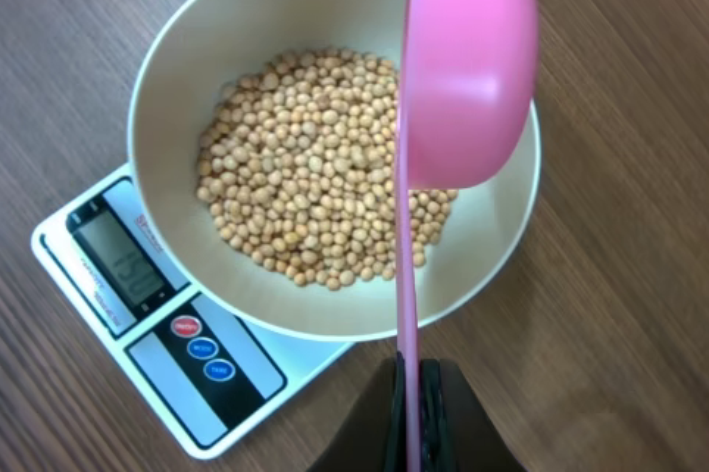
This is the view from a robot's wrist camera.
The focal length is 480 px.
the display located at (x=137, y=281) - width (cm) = 1.9
